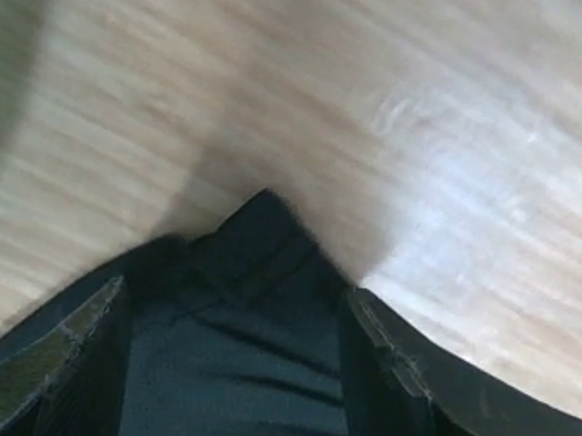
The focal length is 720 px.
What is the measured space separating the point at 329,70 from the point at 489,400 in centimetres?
6.9

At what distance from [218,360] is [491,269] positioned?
64mm

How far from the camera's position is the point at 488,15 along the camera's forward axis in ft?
0.430

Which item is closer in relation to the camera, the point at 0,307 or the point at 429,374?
the point at 429,374

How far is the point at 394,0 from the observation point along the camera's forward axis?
0.129 meters

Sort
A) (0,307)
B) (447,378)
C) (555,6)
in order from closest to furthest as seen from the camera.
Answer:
1. (447,378)
2. (555,6)
3. (0,307)

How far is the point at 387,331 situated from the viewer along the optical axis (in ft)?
0.393

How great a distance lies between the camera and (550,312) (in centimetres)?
16.1

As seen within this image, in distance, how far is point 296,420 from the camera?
17.3 centimetres

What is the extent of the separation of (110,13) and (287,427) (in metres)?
0.104

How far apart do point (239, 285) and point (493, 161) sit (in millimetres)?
58

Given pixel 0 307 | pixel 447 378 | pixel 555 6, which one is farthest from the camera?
pixel 0 307

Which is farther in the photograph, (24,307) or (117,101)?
(24,307)

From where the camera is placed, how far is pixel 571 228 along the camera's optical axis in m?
0.152

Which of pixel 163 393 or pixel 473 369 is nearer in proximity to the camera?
pixel 473 369

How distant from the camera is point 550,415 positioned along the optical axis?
0.282 ft

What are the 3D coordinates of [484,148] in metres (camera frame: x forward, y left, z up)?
(0.143, -0.038, 0.014)

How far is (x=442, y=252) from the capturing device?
0.503 ft

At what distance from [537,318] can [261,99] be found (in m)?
0.079

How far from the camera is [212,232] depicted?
149mm

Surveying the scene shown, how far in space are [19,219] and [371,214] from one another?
7.3cm

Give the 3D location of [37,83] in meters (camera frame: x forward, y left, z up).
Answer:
(0.133, 0.048, 0.026)

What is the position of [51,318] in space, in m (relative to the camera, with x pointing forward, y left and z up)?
(0.155, 0.052, -0.022)
